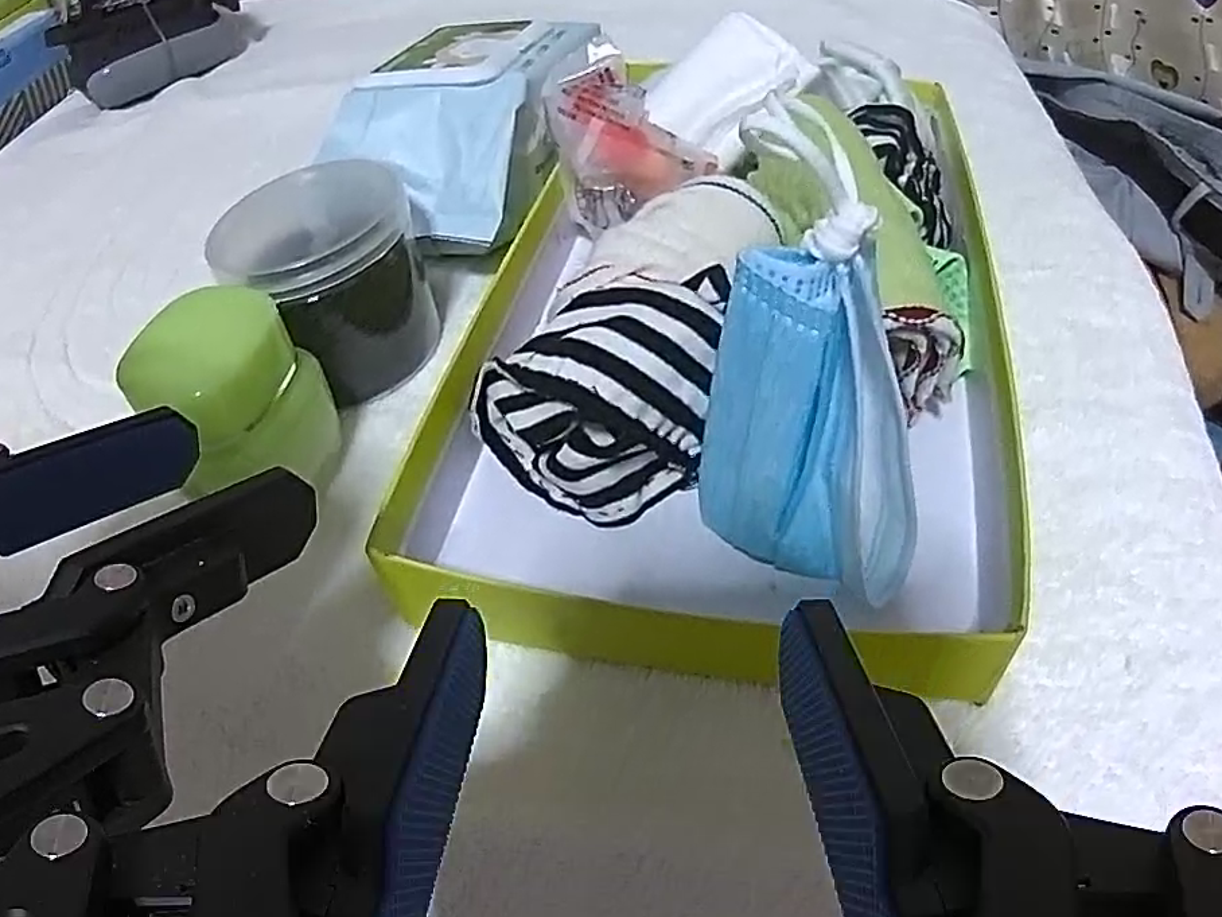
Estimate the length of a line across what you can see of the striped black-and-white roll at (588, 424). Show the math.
Actual size ≈ 6.1 cm
Opposite edges: (574, 513), (611, 282)
Apparent size = √((611 - 574)² + (513 - 282)²) = 234 px
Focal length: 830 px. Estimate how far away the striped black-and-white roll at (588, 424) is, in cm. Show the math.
Depth = focal length · actual size / apparent size = 830 · 6.1 / 234 = 21.6 cm
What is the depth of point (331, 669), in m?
0.200
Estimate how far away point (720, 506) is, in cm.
20.0
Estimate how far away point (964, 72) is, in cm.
42.9
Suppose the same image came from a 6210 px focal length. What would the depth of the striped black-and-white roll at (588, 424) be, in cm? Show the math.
Depth = focal length · actual size / apparent size = 6210 · 6.1 / 234 = 161.9 cm
